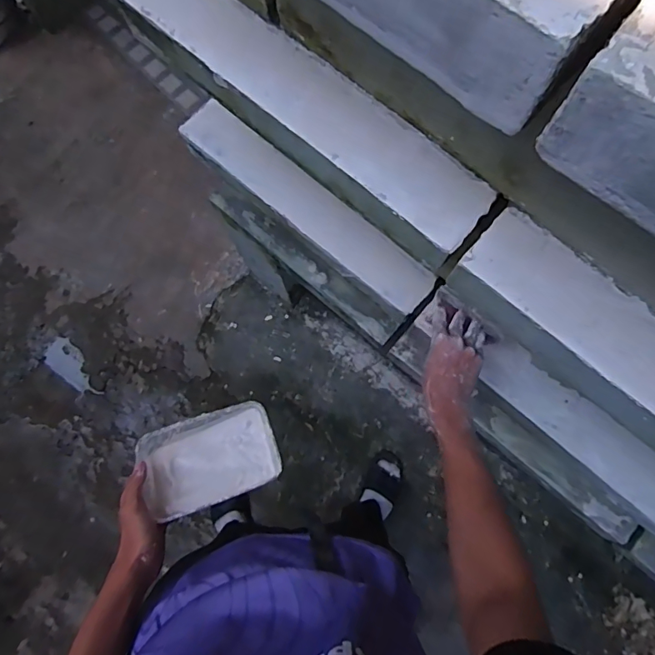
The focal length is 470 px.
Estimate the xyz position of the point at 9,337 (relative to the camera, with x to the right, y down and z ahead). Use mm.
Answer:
(-1059, 35, 1577)

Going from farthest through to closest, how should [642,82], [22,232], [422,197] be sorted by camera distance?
[22,232] → [422,197] → [642,82]

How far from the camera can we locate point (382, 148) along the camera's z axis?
20.65 inches

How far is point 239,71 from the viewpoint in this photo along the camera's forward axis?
55.6 cm

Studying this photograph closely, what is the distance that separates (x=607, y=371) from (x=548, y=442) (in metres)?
0.322

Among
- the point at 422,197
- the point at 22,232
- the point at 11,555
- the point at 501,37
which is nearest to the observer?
the point at 501,37

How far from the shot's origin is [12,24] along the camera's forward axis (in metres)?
1.816

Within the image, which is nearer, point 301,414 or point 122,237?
point 301,414

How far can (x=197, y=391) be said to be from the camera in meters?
1.540

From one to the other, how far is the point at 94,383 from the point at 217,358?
405mm

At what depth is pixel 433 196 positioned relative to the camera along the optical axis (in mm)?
509

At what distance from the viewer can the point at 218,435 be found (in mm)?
635

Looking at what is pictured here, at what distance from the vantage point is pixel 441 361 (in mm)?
617

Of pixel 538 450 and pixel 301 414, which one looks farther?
pixel 301 414

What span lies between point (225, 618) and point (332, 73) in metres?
0.580

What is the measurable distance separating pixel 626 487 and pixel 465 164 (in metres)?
0.554

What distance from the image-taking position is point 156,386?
155.8 cm

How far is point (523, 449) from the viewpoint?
98.1 cm

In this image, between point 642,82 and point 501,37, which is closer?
point 642,82

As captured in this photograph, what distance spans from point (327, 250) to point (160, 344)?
3.194ft

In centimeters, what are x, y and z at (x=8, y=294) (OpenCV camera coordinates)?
(-107.3, -11.1, 159.3)

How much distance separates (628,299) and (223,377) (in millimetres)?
1262

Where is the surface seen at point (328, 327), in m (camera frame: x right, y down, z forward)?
(0.004, -0.001, 1.531)
